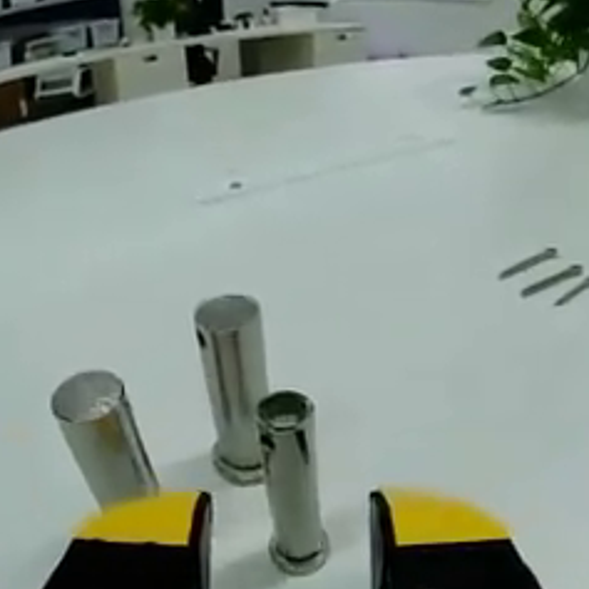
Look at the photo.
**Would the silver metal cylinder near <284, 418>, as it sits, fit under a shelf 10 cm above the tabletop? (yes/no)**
yes

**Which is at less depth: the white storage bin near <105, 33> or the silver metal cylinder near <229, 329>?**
silver metal cylinder

